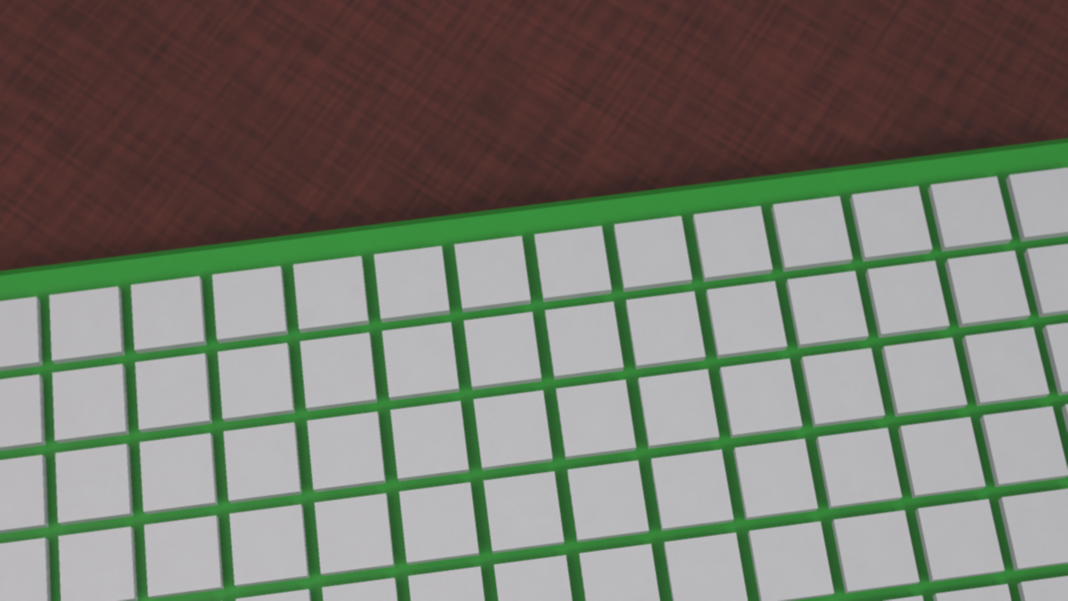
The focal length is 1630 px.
Q: Can you tell how far the spot at pixel (1048, 468) is from the camera? Use a full sentence.
A: Measured from the camera, the spot at pixel (1048, 468) is 36.6 centimeters away.
Q: From the spot at pixel (822, 446), how far is the spot at pixel (1048, 468)? Use a full sentence.
A: Measured point to point, the spot at pixel (822, 446) and the spot at pixel (1048, 468) are 5.1 centimeters apart.
Q: I'd like the distance from the camera to the spot at pixel (808, 402). Use a full sentence.
A: Seen from the camera, the spot at pixel (808, 402) lies at a depth of 37.4 centimeters.
